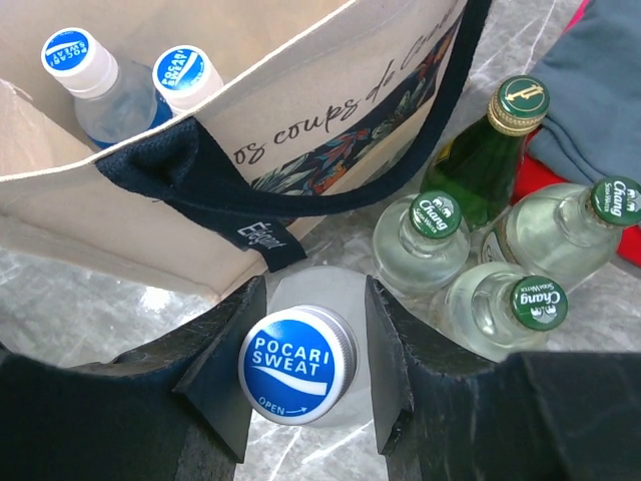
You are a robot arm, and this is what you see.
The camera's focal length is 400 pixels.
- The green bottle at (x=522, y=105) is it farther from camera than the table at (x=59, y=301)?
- No.
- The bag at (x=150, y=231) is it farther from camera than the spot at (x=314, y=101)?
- Yes.
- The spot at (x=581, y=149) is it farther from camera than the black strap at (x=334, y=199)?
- Yes.
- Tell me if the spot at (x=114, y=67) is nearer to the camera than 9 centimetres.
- No.
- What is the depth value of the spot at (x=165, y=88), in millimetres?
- 193 millimetres.
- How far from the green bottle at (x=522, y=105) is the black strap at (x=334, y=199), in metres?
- 0.112 metres.
